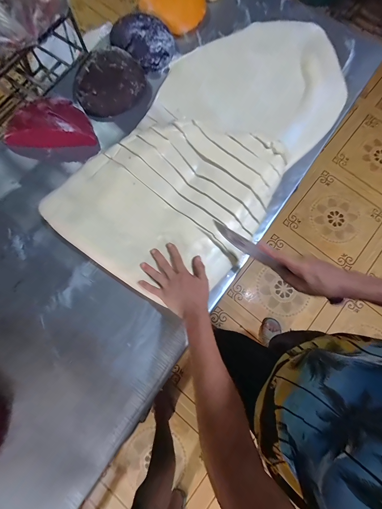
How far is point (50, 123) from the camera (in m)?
0.626
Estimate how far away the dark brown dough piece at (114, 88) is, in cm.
68.0
